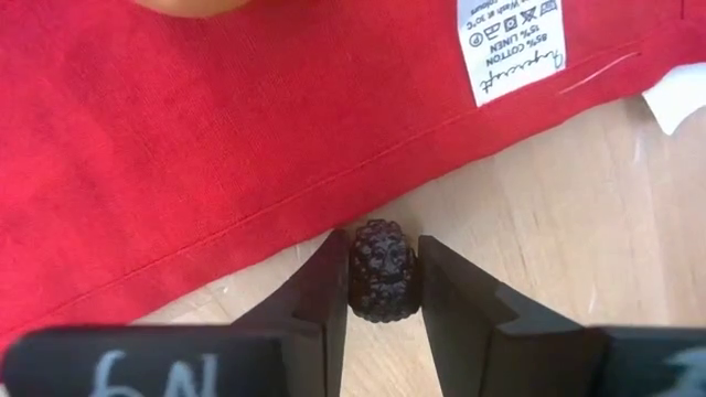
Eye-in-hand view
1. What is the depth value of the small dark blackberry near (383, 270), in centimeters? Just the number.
9.4
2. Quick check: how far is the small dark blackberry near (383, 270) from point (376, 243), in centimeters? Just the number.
0.8
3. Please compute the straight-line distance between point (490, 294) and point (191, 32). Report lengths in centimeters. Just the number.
8.5
